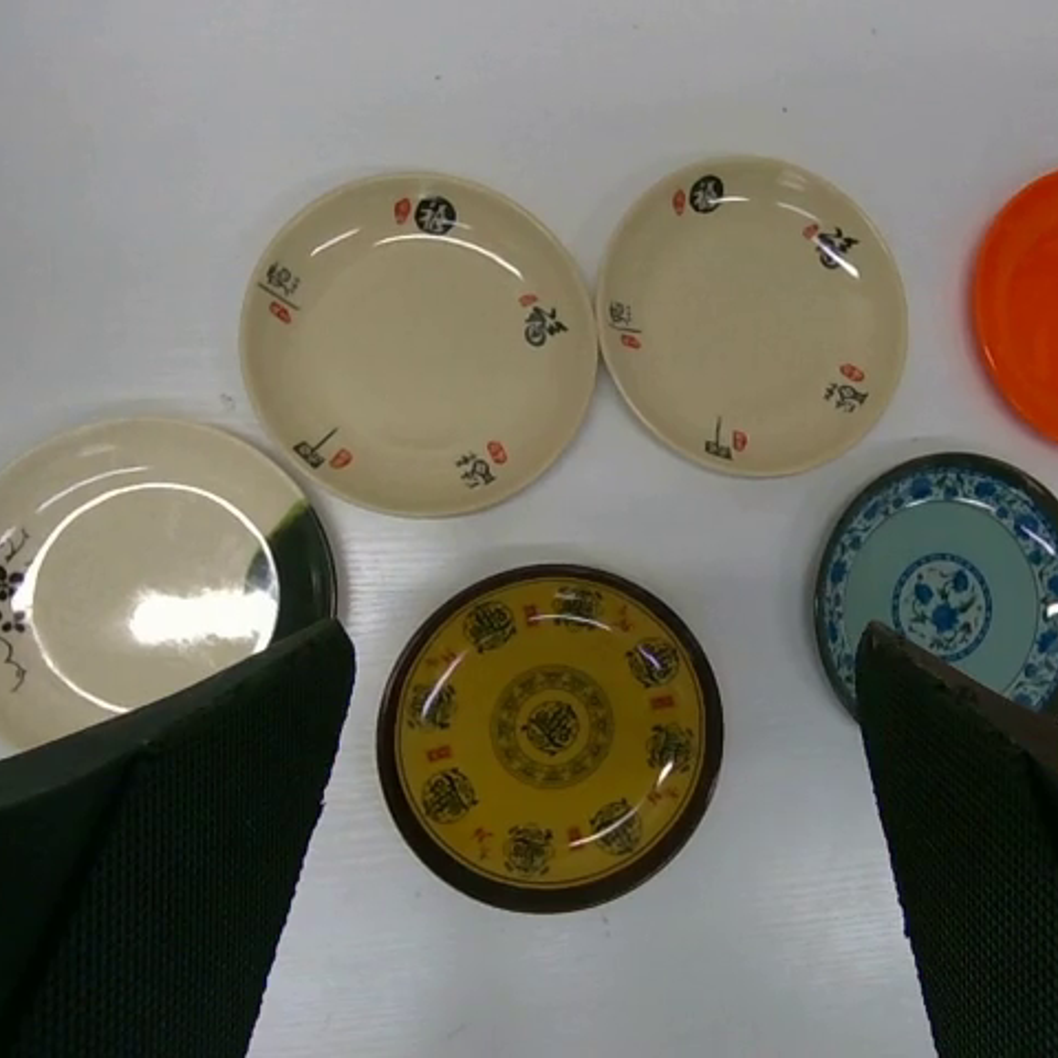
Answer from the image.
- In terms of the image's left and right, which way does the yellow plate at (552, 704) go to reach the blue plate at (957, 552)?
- Right
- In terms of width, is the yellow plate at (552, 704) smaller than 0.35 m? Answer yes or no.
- Yes
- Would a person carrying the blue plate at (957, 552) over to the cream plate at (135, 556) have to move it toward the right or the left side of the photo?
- Left
